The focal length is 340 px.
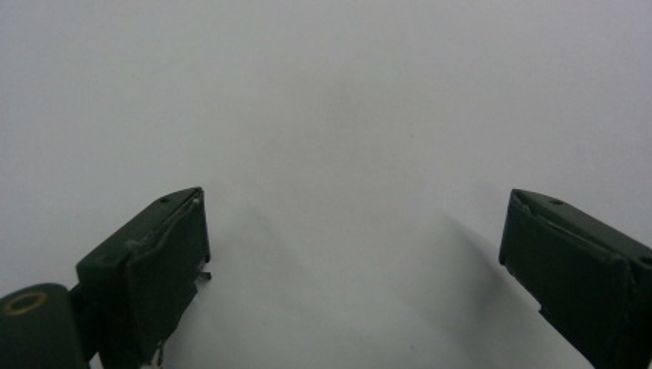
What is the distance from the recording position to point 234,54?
0.15 m

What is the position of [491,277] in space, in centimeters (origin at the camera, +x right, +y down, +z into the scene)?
(5.3, 3.0, 10.6)

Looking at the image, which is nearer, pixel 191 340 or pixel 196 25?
pixel 191 340

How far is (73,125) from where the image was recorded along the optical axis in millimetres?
123

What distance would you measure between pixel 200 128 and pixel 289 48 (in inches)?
2.20

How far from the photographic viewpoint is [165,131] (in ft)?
0.41

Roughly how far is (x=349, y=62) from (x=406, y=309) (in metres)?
0.10

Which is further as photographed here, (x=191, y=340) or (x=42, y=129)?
(x=42, y=129)

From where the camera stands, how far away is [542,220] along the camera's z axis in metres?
0.07

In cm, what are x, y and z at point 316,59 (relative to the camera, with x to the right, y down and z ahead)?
(-0.4, -5.5, 14.7)

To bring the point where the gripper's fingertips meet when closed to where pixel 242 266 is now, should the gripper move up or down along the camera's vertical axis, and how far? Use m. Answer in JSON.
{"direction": "down", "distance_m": 0.019}

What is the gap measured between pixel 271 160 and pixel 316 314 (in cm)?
5.5

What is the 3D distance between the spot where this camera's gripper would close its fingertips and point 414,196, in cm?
2.3

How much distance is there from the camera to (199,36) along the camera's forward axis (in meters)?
0.15

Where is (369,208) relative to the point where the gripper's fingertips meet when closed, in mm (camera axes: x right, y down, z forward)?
(6, 2, 3)

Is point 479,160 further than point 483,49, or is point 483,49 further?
point 483,49

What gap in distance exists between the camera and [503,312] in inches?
3.99

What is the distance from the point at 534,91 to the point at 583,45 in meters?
0.05

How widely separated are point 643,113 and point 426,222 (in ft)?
0.39

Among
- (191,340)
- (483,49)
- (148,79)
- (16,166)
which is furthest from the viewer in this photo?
(483,49)

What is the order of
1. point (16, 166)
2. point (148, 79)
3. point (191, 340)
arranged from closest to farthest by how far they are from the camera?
point (191, 340) → point (16, 166) → point (148, 79)

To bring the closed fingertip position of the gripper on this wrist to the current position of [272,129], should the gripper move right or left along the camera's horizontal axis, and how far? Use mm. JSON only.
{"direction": "left", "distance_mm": 29}

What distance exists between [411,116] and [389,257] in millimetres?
60

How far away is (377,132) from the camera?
130mm

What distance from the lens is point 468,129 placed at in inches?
5.26

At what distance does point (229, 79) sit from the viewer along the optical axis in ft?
0.45

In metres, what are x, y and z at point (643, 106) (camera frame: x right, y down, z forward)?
(0.142, -0.034, 0.148)
